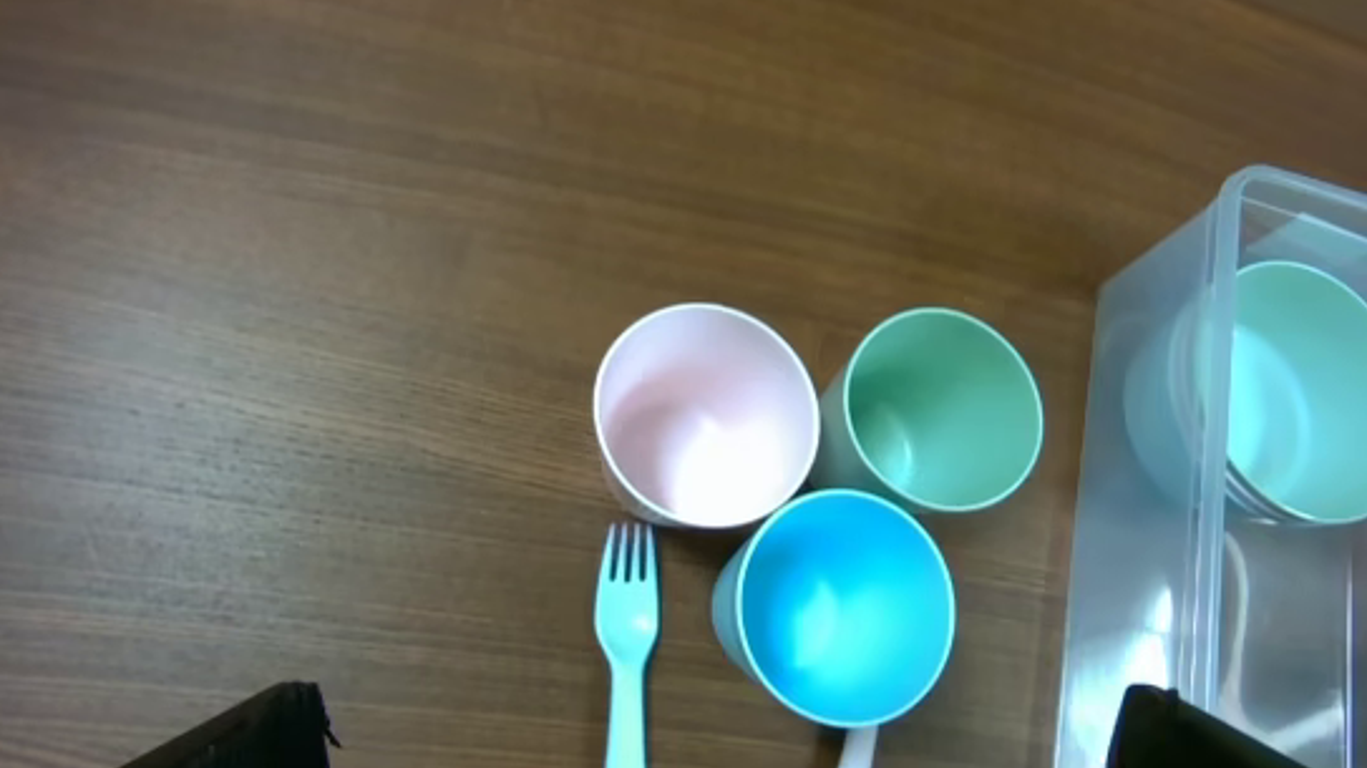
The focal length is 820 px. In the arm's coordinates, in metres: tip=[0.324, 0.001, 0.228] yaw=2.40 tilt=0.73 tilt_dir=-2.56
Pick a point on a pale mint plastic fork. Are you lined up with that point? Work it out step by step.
Pale mint plastic fork: pixel (630, 600)
Spot straight below the gripper: (590, 666)
Gap right in the image ≈ 0.014 m
Gap up in the image ≈ 0.026 m
Image right, in the arm's axes = (cos(yaw), sin(yaw)) = (cos(2.40), sin(2.40)) = (-0.737, 0.675)
Image up, in the arm's axes = (-sin(yaw), cos(yaw)) = (-0.675, -0.737)
Move = gap right × image right + gap up × image up = 0.014 × (-0.737, 0.675) + 0.026 × (-0.675, -0.737) = (-0.028, -0.010) m
New position = tip + move = (0.324, 0.001) + (-0.028, -0.010) = (0.296, -0.009) m
Length of the move = √((-0.028)² + (-0.010)²) = 0.030 m
Lined up (within 0.02 m)? 0.030 ≥ 0.02, so no
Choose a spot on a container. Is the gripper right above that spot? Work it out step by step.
Container: pixel (1335, 633)
Spot straight below the gripper: (590, 666)
Gap right in the image ≈ 0.372 m
Gap up in the image ≈ 0.015 m
Image right, in the arm's axes = (cos(yaw), sin(yaw)) = (cos(2.40), sin(2.40)) = (-0.737, 0.675)
Image up, in the arm's axes = (-sin(yaw), cos(yaw)) = (-0.675, -0.737)
Move = gap right × image right + gap up × image up = 0.372 × (-0.737, 0.675) + 0.015 × (-0.675, -0.737) = (-0.284, 0.240) m
New position = tip + move = (0.324, 0.001) + (-0.284, 0.240) = (0.040, 0.241) m
Length of the move = √((-0.284)² + 0.240²) = 0.372 m
Lined up (within 0.02 m)? 0.372 ≥ 0.02, so no
